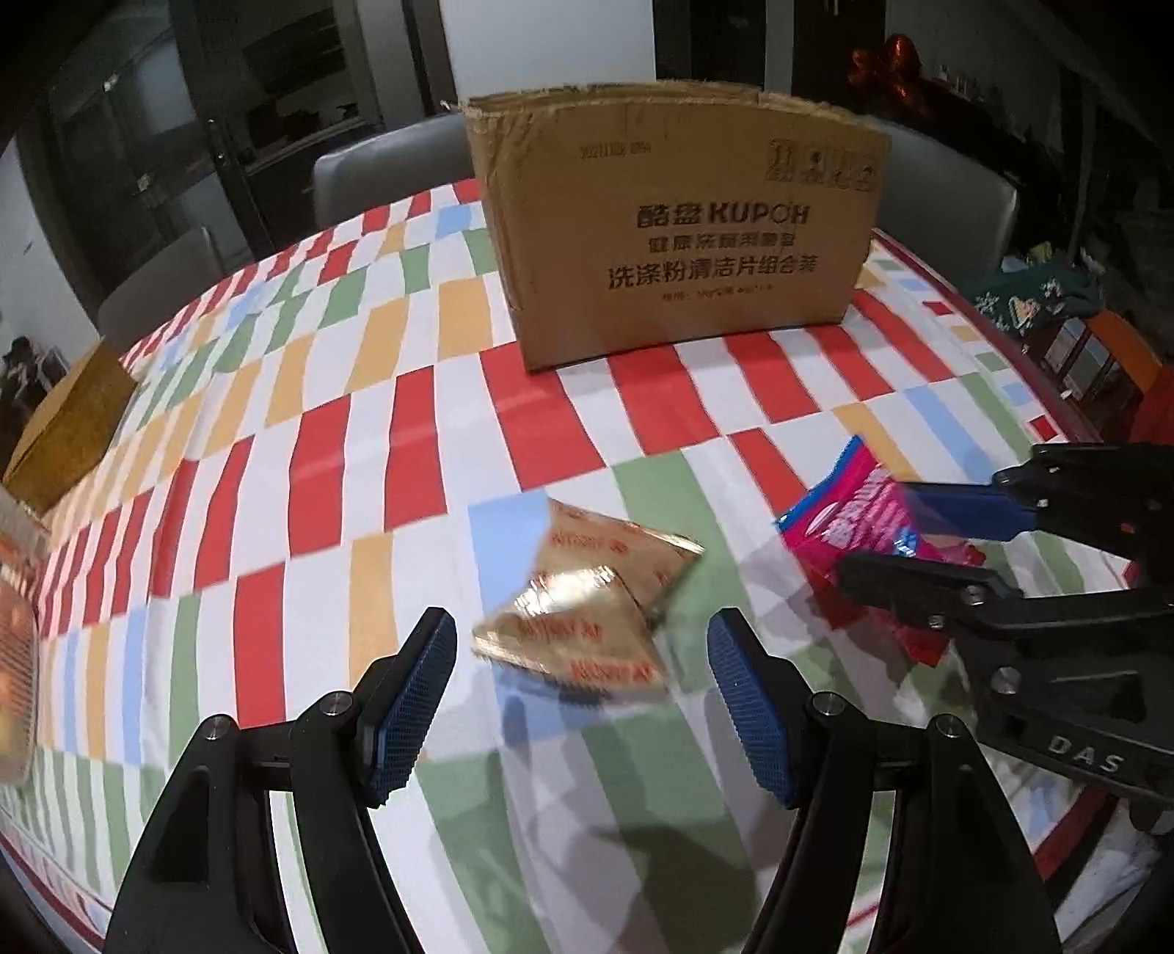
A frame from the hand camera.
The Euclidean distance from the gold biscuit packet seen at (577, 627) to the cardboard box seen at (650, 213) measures 18 cm.
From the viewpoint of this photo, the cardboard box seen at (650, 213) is 18 cm away.
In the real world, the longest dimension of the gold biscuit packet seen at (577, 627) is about 6 cm.
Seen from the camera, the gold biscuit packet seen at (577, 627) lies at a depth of 14 cm.
